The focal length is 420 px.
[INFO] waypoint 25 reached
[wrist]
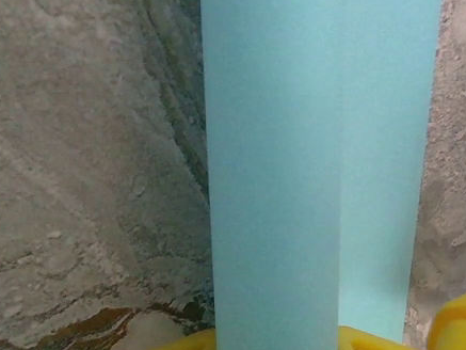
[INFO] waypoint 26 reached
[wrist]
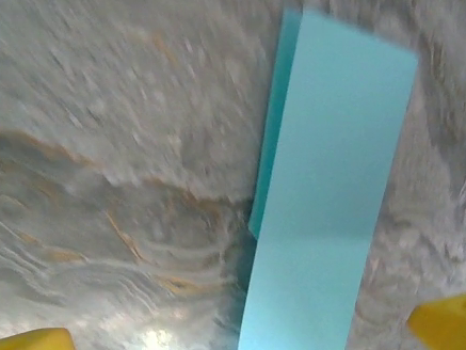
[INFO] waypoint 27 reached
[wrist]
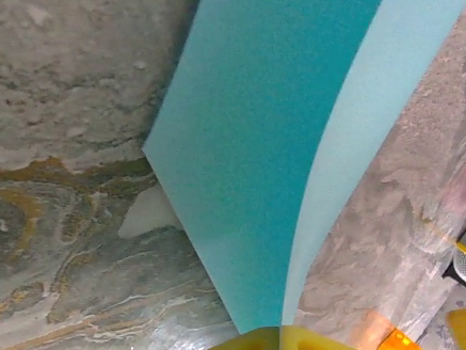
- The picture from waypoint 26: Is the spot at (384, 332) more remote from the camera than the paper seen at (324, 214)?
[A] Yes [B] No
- A
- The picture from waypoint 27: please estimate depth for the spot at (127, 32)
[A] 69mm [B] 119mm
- A
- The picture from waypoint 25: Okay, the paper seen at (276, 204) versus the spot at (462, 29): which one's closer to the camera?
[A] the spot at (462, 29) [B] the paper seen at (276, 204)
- B
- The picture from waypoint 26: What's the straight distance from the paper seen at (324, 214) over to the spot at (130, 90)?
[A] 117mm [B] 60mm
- A
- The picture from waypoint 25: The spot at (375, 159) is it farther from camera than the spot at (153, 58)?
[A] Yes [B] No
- A
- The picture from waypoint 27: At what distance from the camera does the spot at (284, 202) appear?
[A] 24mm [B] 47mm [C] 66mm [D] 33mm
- C
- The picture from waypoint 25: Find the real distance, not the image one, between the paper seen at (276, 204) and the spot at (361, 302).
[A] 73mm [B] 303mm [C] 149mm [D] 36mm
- A
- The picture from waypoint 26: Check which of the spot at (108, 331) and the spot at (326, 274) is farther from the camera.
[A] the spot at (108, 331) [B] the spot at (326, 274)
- B
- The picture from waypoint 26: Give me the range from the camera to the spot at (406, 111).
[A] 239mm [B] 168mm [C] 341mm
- A
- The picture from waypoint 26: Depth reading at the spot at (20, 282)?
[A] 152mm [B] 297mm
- A
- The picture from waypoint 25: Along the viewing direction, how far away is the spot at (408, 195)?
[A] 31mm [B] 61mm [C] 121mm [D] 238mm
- C
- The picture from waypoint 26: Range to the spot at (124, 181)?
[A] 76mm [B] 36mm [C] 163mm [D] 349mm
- C
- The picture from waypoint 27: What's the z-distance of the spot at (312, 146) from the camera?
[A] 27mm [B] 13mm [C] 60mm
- C
